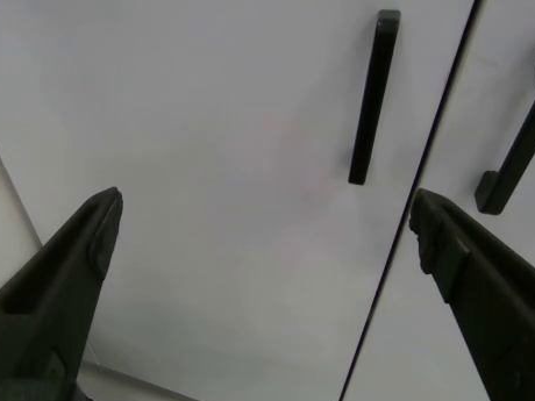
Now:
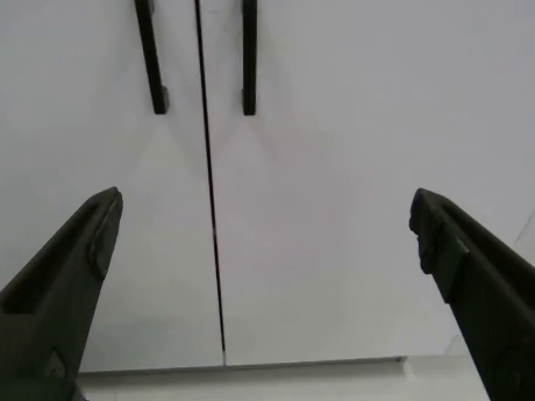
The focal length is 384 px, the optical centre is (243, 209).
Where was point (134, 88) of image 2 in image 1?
[328, 143]
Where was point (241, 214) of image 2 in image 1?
[415, 318]
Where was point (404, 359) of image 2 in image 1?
out of view
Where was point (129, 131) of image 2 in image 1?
[304, 190]
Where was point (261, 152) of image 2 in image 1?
hidden
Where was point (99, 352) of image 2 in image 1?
[191, 390]
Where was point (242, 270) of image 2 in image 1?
[389, 376]
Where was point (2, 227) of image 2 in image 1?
[132, 248]
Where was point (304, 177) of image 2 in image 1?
hidden
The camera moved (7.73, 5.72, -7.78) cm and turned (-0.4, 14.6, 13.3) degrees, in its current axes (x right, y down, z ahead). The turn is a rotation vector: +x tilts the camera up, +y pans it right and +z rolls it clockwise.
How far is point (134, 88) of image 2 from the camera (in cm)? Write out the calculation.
Match in image 1: (328, 143)
Lens distortion: small
With the camera's turn undone = (328, 143) rotated by (0.4, -14.6, -13.3) degrees = (212, 135)
Disparity in x = 212 - 134 = 78 px
Pixels from centre = 212 - 243 = -31 px
Depth = (focal length * move right - pixels from centre * move ahead) / disparity = (384 * 7.73 - (-31) * (-7.78)) / 78 = (2968.32 - 241.18) / 78 = 2727.14 / 78 = 35.0 cm
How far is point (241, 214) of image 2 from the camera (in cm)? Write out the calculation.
Match in image 1: (415, 318)
Lens distortion: small
With the camera's turn undone = (415, 318) rotated by (0.4, -14.6, -13.3) degrees = (326, 278)
Disparity in x = 326 - 241 = 85 px
Pixels from centre = 326 - 243 = 83 px
Depth = (focal length * move right - pixels from centre * move ahead) / disparity = (384 * 7.73 - 83 * (-7.78)) / 85 = (2968.32 - (-645.74)) / 85 = 3614.06 / 85 = 42.5 cm
